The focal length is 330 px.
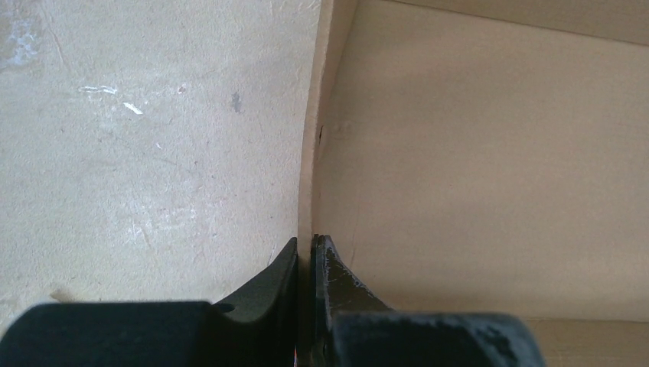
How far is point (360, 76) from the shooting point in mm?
184

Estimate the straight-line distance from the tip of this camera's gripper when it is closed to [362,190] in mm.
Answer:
51

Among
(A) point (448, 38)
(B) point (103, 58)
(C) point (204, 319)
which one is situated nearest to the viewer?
(C) point (204, 319)

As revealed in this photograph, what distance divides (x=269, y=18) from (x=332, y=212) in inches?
4.38

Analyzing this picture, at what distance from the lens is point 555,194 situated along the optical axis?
0.201 meters

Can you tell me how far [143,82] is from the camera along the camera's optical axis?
0.171 meters

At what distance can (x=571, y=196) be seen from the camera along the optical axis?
0.664 feet

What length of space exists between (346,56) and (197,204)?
115 mm

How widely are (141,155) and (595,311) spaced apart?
288 millimetres

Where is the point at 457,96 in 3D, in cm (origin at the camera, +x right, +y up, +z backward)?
(7.5, 5.3, -19.2)

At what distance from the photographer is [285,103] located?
18.1cm

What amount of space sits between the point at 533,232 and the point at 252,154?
0.573 ft

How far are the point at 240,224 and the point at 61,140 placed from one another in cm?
10.0

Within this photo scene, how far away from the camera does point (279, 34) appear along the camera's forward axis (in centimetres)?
17.9

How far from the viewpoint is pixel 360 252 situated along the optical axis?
0.186 metres

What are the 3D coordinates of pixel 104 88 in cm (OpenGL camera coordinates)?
(-11.6, 5.1, -16.8)

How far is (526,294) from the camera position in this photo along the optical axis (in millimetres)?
202

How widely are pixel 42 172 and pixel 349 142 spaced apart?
16.0cm

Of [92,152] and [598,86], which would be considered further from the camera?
[598,86]

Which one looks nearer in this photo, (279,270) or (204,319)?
(204,319)

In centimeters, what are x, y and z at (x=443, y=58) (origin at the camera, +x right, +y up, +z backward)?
(6.6, 7.4, -19.0)

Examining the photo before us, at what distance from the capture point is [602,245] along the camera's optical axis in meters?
0.206

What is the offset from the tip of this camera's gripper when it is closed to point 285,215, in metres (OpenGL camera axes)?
(-0.017, 0.008, -0.036)

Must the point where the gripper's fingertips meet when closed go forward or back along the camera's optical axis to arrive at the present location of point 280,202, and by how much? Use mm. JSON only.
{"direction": "forward", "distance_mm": 36}

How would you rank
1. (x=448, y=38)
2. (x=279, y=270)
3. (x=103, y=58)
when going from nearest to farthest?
(x=279, y=270)
(x=103, y=58)
(x=448, y=38)

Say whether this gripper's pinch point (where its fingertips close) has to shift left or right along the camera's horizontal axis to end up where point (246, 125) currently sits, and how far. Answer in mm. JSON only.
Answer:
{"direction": "left", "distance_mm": 38}
